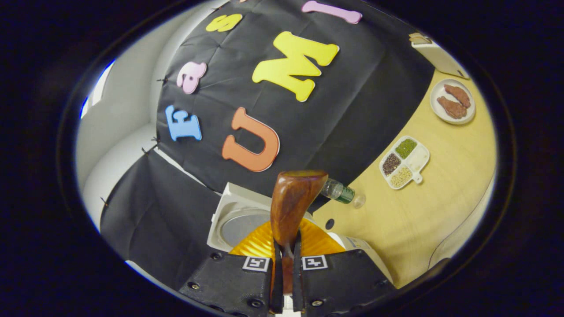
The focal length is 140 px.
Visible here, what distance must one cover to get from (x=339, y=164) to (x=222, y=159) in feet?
2.078

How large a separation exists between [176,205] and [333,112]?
101.9cm

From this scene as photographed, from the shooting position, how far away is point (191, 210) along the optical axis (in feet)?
2.128

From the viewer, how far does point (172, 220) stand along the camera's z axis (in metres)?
0.625

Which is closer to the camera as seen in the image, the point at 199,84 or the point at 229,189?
the point at 229,189

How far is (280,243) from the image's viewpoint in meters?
0.093

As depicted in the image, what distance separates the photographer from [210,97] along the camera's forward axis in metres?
0.608

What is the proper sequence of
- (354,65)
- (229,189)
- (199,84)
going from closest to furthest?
(229,189) → (354,65) → (199,84)

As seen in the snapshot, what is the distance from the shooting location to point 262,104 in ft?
1.890

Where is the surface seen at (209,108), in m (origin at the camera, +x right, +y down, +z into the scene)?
(-0.406, -0.326, 0.641)

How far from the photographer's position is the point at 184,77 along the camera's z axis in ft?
1.837

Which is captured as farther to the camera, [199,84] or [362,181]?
[199,84]

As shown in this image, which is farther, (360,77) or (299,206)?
(360,77)

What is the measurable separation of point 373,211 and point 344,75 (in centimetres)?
57.8

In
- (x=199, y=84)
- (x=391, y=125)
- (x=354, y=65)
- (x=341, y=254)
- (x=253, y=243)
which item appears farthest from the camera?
(x=199, y=84)

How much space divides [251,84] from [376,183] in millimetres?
695

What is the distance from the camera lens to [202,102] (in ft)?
2.065

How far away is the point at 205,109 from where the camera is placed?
0.647m

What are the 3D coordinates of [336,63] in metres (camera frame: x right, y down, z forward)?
(0.214, -0.450, 0.404)

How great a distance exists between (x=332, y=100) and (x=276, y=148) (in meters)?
0.354

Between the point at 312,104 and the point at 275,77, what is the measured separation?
211 millimetres

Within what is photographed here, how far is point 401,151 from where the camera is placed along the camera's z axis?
346 millimetres

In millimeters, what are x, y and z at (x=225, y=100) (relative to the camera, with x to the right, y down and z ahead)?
(-292, -345, 603)
